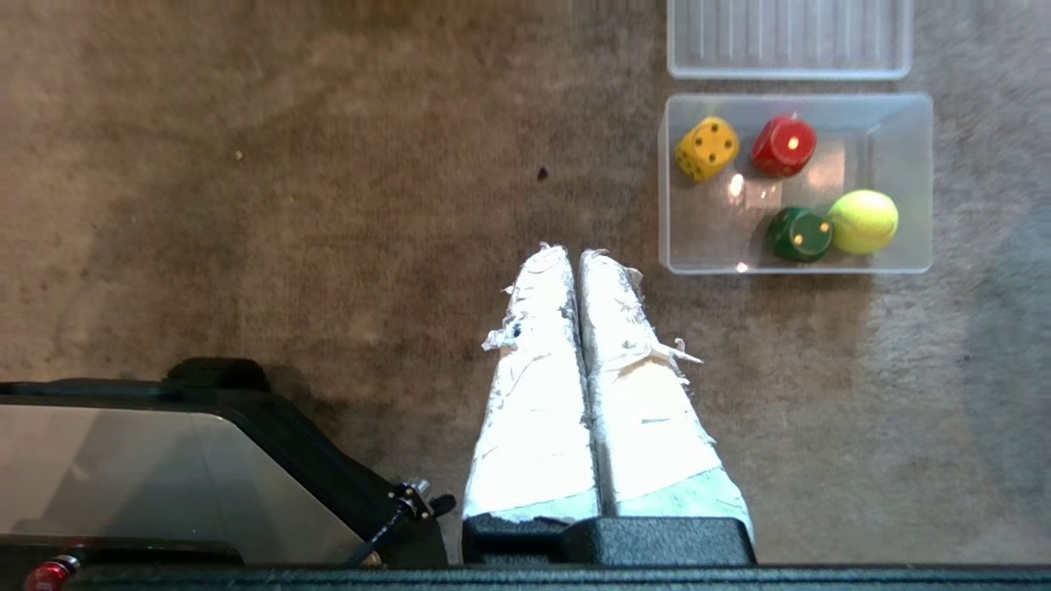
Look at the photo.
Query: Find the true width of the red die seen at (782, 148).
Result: 5.6 centimetres
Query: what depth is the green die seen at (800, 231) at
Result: 55.4 centimetres
